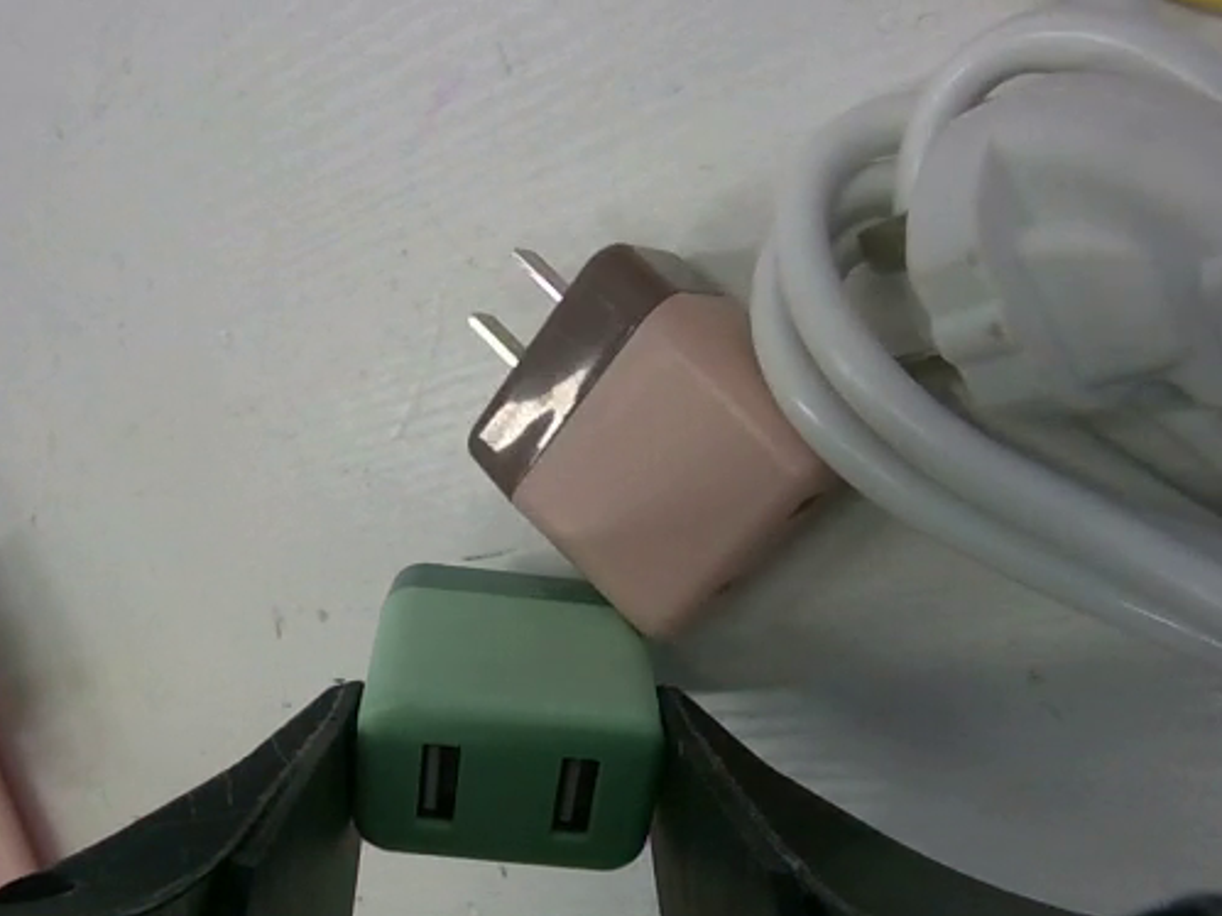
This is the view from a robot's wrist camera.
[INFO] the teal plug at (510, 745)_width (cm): 3.9
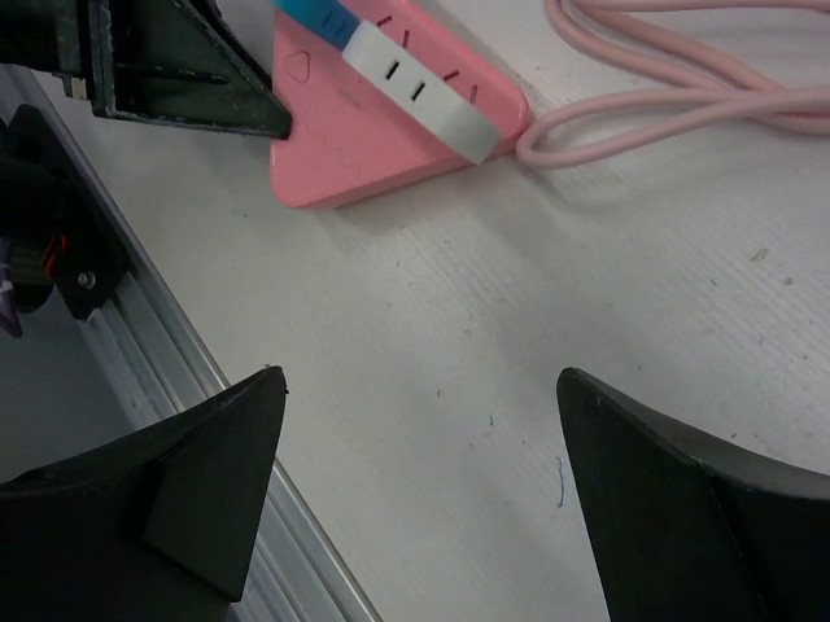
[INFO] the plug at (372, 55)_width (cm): 1.7
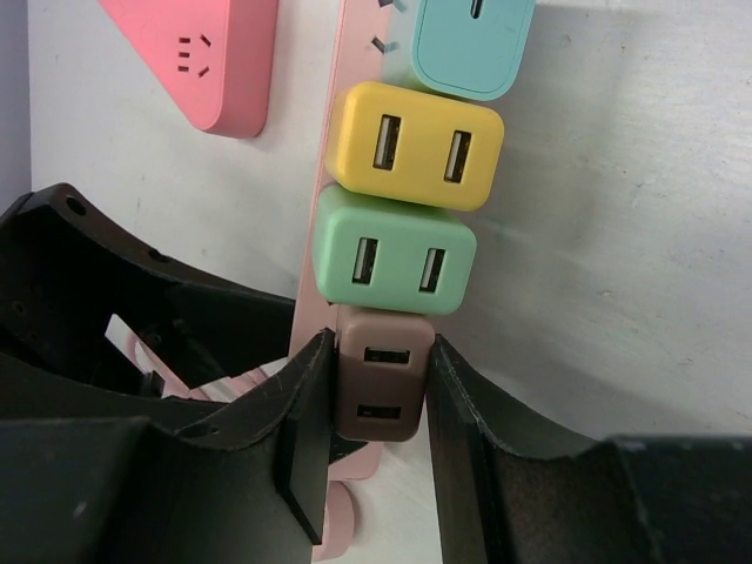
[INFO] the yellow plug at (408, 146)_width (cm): 2.5
